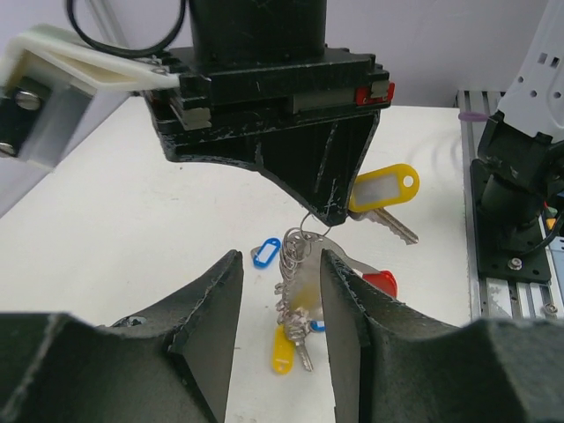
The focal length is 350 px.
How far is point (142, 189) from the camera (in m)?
0.563
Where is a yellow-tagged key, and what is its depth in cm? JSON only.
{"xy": [390, 185], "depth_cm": 18.6}
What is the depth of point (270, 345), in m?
0.363
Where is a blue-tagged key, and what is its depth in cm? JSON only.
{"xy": [267, 251], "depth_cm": 44.1}
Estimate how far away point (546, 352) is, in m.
0.032
